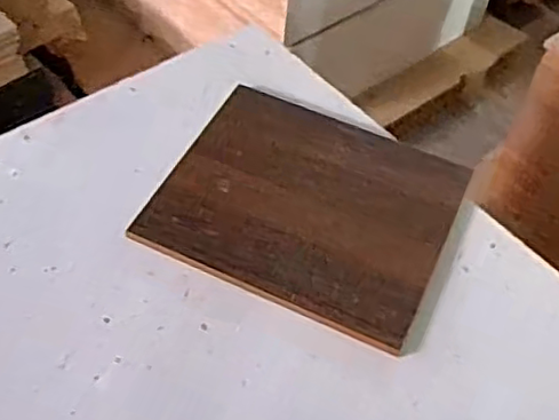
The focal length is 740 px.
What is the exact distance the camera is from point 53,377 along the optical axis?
79.0 cm

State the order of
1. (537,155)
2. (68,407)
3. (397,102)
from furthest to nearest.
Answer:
1. (397,102)
2. (537,155)
3. (68,407)

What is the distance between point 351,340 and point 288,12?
1139 millimetres

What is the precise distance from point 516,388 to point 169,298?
396 millimetres

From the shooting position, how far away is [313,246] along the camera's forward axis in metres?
0.947

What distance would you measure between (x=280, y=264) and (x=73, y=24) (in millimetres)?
1473

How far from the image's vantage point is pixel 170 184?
967 millimetres

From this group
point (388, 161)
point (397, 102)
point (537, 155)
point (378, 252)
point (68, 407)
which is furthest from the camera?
point (397, 102)

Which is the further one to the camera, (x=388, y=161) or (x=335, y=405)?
(x=388, y=161)

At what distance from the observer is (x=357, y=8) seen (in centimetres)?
205.6

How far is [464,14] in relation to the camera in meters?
2.468

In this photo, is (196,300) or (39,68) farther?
(39,68)

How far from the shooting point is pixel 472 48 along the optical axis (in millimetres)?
2679

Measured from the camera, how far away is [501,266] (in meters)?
0.923

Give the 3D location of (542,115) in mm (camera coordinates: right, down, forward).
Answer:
(623, -225, 1790)

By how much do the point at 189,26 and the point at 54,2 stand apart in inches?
17.60

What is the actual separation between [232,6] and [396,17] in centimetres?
49.2

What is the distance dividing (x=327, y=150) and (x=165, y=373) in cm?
41.9

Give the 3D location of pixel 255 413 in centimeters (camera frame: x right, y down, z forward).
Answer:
(-2.5, 21.6, 78.3)

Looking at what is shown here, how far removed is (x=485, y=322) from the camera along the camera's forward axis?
0.856m

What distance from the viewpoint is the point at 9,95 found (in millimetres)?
1937

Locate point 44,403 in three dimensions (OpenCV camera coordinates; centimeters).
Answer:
(-24.6, 20.2, 76.5)

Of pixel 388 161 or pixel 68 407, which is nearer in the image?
pixel 68 407
